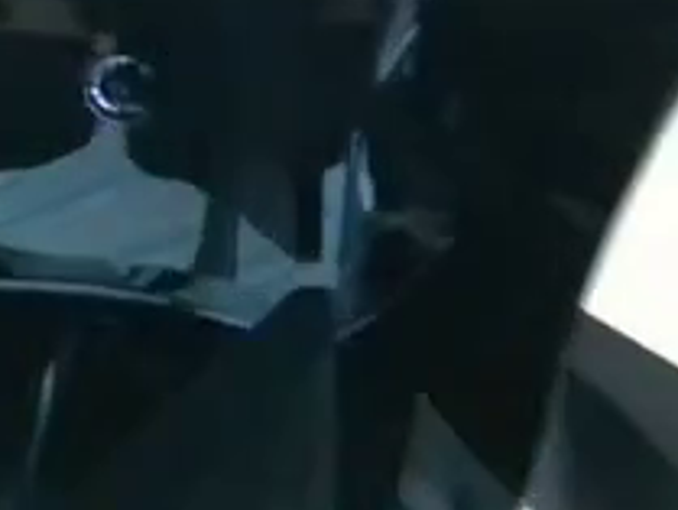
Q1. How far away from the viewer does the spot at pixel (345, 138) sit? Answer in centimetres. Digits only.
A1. 10.6

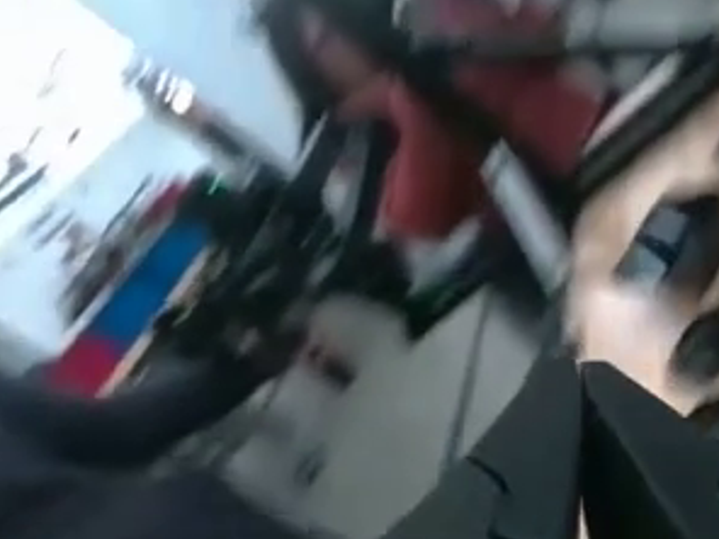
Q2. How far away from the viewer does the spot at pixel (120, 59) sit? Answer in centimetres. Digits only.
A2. 381.5

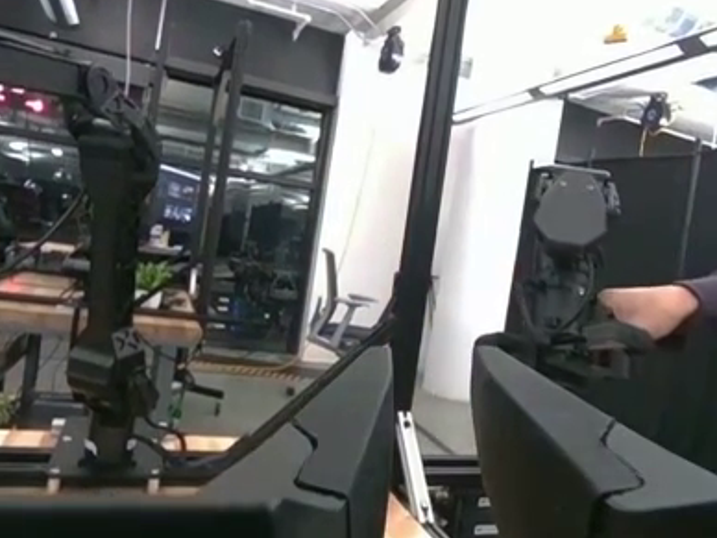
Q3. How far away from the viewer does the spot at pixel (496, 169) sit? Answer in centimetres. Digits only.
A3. 369.4

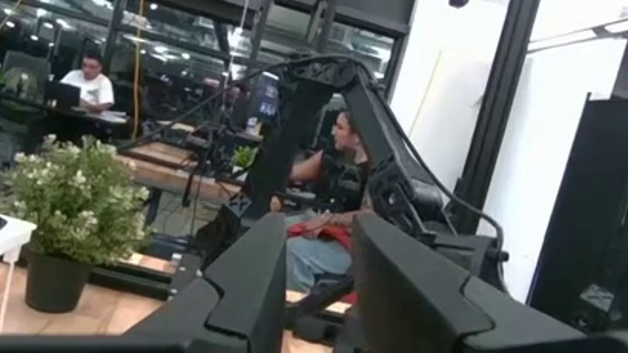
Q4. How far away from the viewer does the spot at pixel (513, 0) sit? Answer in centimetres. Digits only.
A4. 76.2

